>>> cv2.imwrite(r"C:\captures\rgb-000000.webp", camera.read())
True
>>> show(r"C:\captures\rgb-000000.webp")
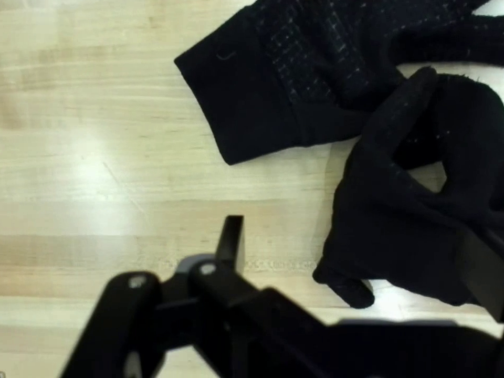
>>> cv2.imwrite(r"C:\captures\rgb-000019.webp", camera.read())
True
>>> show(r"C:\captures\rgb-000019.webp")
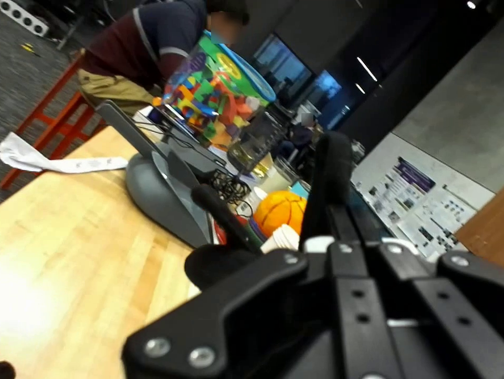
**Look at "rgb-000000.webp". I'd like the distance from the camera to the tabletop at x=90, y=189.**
28.6 centimeters

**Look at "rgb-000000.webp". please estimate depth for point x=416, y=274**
20.1 centimeters

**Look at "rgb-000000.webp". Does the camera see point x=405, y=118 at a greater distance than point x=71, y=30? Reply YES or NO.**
NO

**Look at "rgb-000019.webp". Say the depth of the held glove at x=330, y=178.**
16.2 centimeters

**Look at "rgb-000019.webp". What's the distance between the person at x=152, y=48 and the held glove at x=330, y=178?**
134.8 centimeters

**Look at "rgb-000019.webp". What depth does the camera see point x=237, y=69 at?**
103.5 centimeters

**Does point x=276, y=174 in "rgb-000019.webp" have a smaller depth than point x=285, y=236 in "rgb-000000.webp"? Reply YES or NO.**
NO

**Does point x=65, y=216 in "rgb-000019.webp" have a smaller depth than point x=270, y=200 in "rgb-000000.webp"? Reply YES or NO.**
NO

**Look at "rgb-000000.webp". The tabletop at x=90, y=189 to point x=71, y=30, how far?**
10.7 centimeters

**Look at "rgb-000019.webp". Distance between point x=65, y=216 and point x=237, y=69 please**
66.2 centimeters

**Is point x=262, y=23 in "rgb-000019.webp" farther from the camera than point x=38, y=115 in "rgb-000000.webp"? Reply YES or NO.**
YES

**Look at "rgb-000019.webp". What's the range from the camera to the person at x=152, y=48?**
136.3 centimeters

